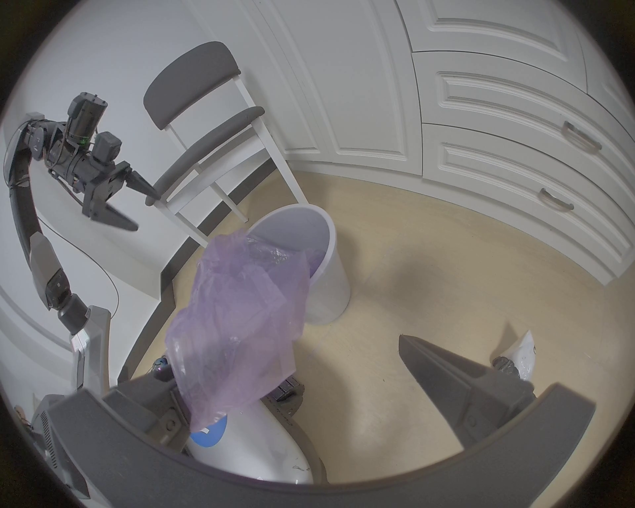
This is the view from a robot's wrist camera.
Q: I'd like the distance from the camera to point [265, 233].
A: 15.6 inches
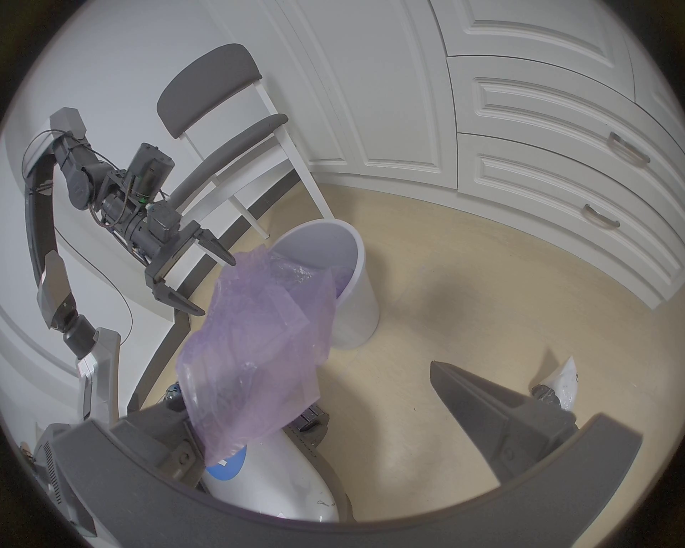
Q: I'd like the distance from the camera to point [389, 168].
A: 23.1 inches
